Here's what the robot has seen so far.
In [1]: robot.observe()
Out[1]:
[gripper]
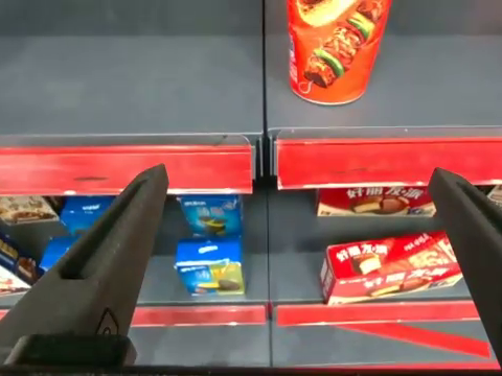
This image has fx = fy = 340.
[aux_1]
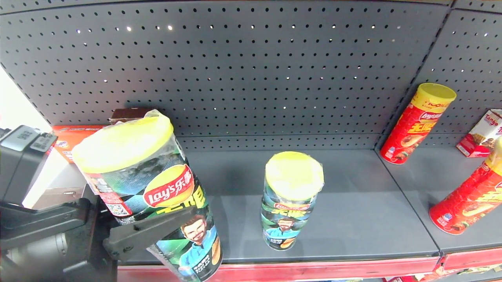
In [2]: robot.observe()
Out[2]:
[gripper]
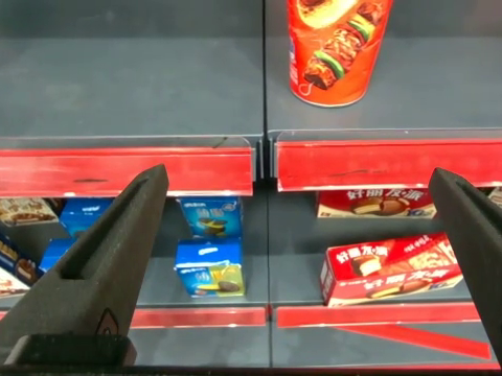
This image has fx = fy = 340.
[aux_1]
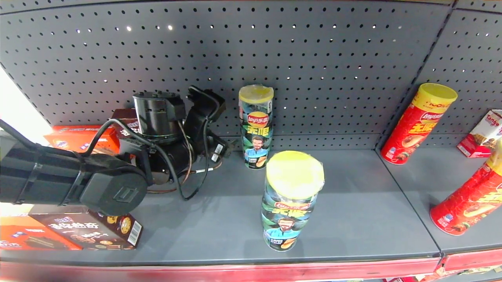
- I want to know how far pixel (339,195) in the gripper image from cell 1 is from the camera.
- Pixel (339,195) in the gripper image from cell 1 sits about 62.0 cm away.
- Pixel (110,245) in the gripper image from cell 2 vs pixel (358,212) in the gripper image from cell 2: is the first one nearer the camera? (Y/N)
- Y
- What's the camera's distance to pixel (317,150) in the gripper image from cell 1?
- Its depth is about 28.6 cm.
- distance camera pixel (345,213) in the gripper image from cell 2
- The depth is 65.7 cm.
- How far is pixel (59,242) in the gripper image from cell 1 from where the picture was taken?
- It's 56.2 cm away.
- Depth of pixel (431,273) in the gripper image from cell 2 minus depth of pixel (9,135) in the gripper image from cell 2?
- About 22.2 cm further away.
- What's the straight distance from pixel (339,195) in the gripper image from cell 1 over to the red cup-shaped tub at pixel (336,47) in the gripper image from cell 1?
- Around 38.7 cm, point to point.
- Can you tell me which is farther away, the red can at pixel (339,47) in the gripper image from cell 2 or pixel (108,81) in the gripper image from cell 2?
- My answer is pixel (108,81) in the gripper image from cell 2.
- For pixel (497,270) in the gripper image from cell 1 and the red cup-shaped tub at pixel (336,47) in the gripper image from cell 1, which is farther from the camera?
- The more distant is the red cup-shaped tub at pixel (336,47) in the gripper image from cell 1.
